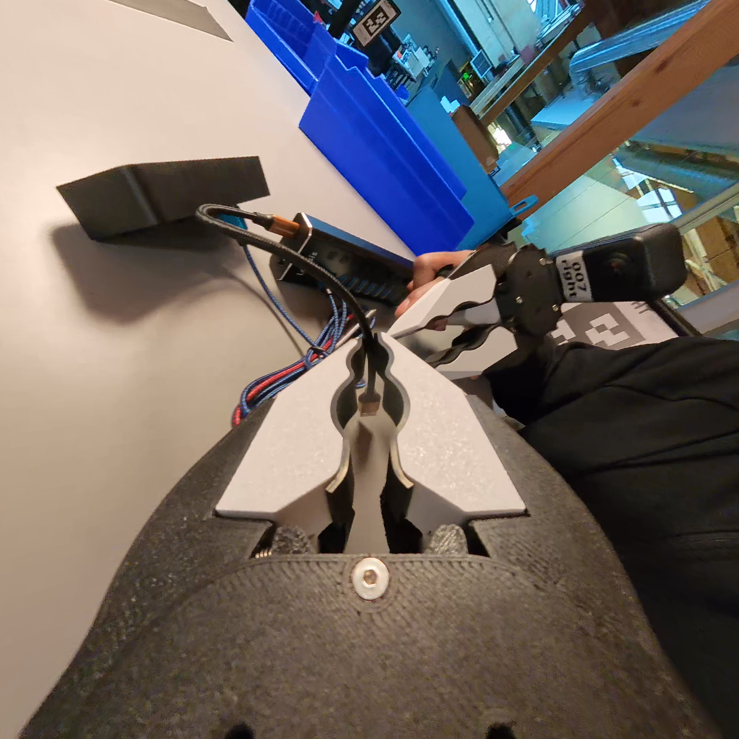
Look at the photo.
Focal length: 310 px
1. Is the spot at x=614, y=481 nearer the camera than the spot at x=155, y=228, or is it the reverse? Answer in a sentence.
The spot at x=155, y=228 is closer to the camera.
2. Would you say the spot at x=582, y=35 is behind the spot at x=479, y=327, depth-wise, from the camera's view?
yep
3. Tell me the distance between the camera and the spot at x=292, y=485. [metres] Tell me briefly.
Maybe 0.070 m.
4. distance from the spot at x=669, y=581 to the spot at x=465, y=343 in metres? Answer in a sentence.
That's roughly 0.223 m.
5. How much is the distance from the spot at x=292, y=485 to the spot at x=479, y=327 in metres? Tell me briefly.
Around 0.227 m.
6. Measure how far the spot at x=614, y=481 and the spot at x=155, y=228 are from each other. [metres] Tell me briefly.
Around 0.413 m, point to point.
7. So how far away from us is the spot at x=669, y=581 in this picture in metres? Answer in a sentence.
Its depth is about 0.223 m.
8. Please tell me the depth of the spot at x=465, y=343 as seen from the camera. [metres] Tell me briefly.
Around 0.251 m.
